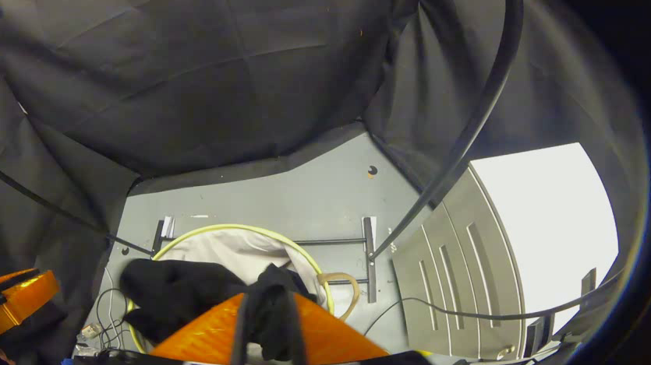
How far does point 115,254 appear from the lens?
3.091 ft

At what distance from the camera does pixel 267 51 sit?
65.7cm

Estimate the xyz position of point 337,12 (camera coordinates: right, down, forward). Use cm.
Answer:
(7.7, -59.9, 60.8)

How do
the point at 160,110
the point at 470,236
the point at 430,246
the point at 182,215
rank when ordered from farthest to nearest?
the point at 182,215 > the point at 160,110 > the point at 430,246 > the point at 470,236

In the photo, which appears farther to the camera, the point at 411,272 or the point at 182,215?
the point at 182,215

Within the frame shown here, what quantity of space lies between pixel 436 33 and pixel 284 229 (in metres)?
1.02

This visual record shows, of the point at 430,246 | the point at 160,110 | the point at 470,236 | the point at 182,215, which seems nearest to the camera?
the point at 470,236

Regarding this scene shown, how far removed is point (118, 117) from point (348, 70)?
33.87 inches

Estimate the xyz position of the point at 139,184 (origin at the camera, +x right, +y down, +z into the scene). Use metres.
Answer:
(-0.945, -0.001, 1.021)

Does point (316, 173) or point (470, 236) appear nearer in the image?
point (470, 236)

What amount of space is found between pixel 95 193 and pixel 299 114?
1.07m

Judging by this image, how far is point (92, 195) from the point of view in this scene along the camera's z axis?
2.641ft

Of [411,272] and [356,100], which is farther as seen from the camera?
[356,100]

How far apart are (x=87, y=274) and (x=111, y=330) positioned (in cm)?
38.9

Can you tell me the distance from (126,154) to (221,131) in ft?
1.45

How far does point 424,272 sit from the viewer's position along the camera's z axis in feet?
1.84

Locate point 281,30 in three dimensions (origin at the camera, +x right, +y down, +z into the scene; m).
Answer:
(-0.101, -0.521, 0.611)

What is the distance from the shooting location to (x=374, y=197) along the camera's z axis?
992mm

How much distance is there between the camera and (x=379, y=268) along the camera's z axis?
2.691ft

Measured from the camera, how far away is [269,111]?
85.3cm

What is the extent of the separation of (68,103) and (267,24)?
0.78 metres

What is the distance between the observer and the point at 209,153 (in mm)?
934

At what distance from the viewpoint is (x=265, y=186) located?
1.01m
